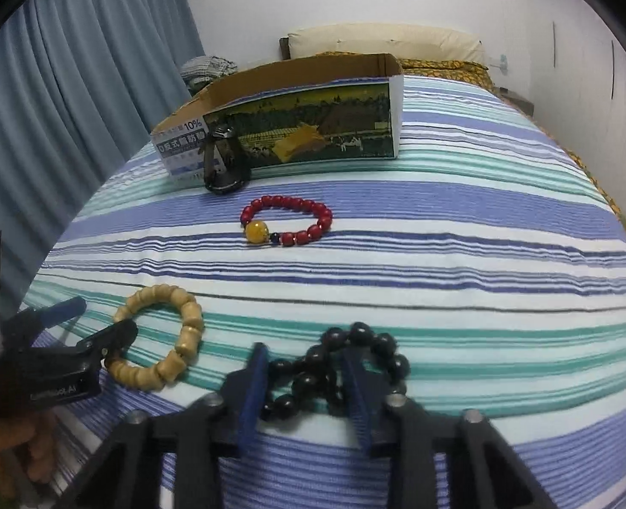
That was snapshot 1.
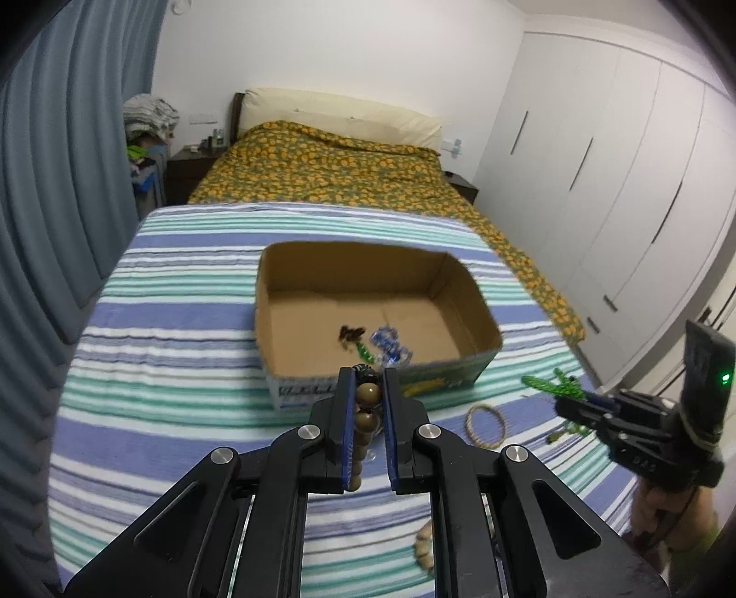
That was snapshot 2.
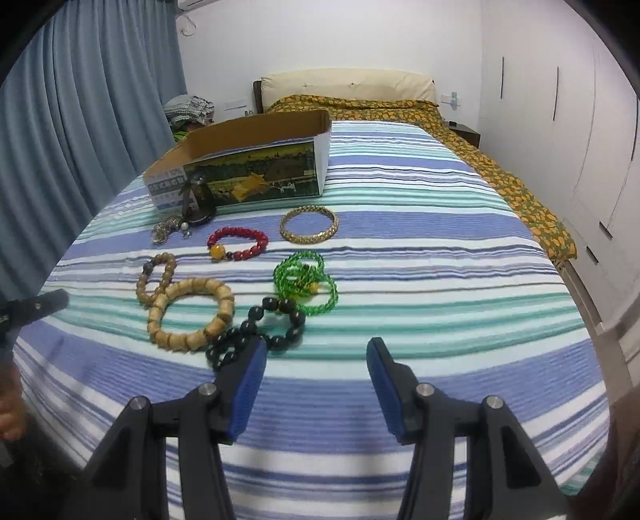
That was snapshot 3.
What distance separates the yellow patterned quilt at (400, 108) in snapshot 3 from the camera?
I'd say 172.2 cm.
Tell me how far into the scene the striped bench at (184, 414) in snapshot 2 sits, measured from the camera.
The camera is 25.0 cm from the striped bench at (184, 414) in snapshot 2.
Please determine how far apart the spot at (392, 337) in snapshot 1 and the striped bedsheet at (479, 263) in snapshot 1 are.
Just about 8.5 cm.
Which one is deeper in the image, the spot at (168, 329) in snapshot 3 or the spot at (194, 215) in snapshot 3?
My answer is the spot at (194, 215) in snapshot 3.
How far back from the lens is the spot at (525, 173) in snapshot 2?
I'd say 201.5 cm.
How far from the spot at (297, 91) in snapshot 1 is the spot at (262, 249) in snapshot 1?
Looks like 14.6 cm.
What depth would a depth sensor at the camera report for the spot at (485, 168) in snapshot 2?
249.0 cm, roughly.
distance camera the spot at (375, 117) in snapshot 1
Roughly 21.4 cm.
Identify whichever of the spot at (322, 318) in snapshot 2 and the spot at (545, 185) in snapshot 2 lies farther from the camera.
The spot at (545, 185) in snapshot 2 is further.
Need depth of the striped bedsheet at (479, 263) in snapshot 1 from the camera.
Estimated at 14.6 cm.
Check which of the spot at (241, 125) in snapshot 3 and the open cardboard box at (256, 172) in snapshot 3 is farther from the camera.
The spot at (241, 125) in snapshot 3 lies farther out.
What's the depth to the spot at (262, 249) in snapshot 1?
The camera is 18.8 cm from the spot at (262, 249) in snapshot 1.
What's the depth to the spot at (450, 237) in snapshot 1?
About 16.4 cm.
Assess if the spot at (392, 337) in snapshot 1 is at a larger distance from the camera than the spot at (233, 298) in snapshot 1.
no
